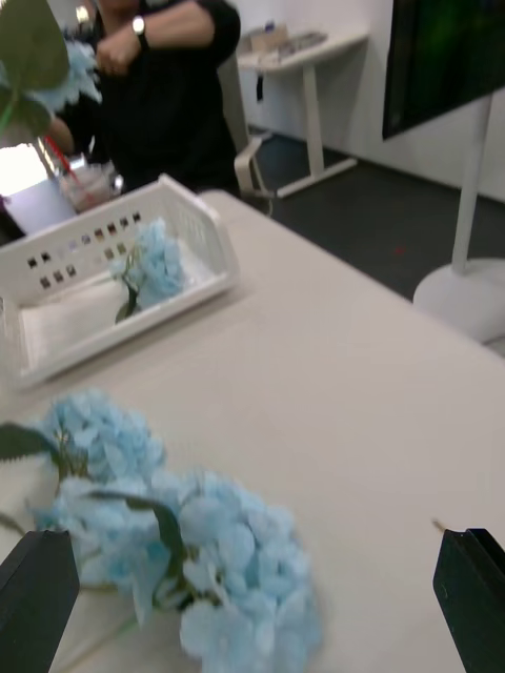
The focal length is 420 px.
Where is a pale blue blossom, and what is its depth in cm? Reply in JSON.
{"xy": [92, 435], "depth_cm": 40.9}
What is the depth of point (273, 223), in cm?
79.6
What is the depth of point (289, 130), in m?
3.20
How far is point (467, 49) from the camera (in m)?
0.85
